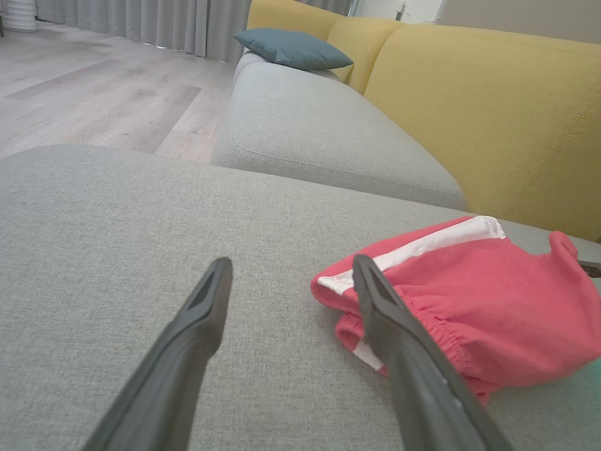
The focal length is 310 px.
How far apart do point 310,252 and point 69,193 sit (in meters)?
0.231

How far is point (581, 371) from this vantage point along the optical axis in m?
0.240

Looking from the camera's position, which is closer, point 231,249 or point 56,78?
point 231,249

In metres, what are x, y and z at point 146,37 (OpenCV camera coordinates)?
(-1.595, -1.952, 3.146)

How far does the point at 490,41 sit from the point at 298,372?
1010 mm

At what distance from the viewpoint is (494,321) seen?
0.583 ft

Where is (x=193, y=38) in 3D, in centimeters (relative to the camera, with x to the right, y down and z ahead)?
(-111.7, -195.9, 320.5)

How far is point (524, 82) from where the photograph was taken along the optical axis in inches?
26.26

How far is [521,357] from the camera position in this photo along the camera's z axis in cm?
17.0

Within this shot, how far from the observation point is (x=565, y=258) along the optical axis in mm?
287

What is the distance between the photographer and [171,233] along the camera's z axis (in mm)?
256

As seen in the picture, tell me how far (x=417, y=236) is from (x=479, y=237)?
0.110m

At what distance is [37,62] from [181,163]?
2.178 m

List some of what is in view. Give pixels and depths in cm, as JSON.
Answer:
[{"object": "teal pillow", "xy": [293, 49], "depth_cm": 152.9}, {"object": "yellow backrest", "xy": [516, 126], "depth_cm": 66.1}]

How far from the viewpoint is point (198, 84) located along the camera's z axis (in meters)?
2.259

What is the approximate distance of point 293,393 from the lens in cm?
17.2

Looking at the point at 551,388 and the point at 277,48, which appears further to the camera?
the point at 277,48
